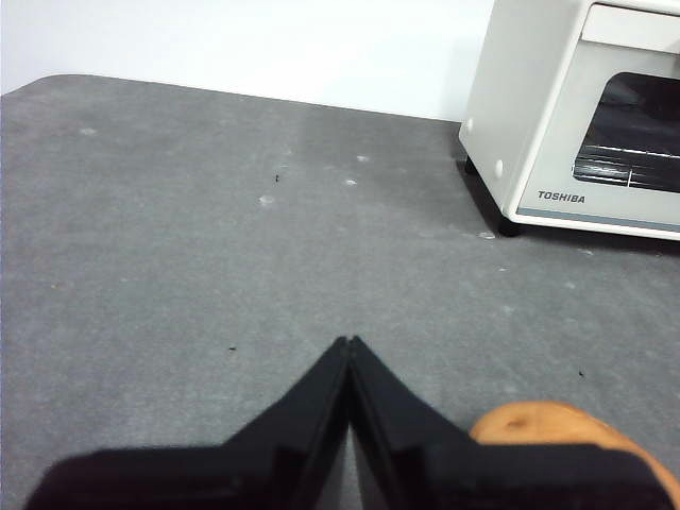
Operator: Length of the straight line joining the spot at column 355, row 201 and the spot at column 126, row 270?
[a] 22.0 centimeters
[b] 44.9 centimeters
Robot: a
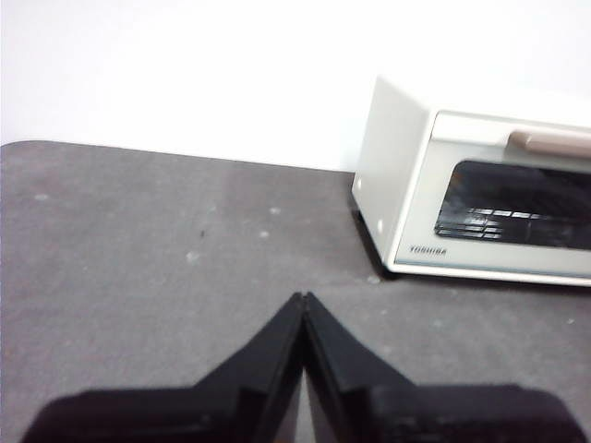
Operator: Length of the straight line joining the spot at column 98, row 182 and the spot at column 508, row 140?
[a] 52.9 centimeters
[b] 33.4 centimeters
Robot: a
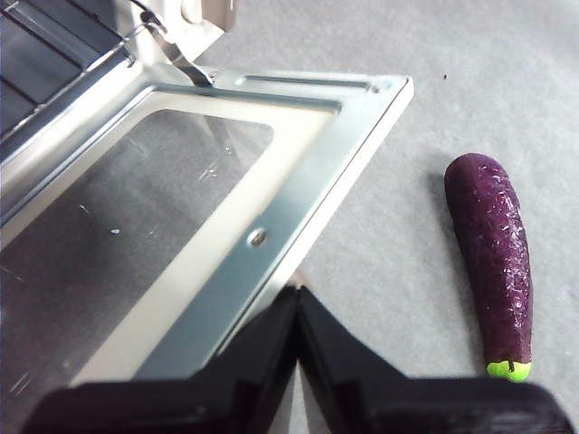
Operator: Length of the straight line joining the spot at column 494, row 30 and the spot at column 331, row 57?
[a] 18.0 centimeters
[b] 8.8 centimeters
[c] 37.0 centimeters
[d] 75.9 centimeters
Robot: a
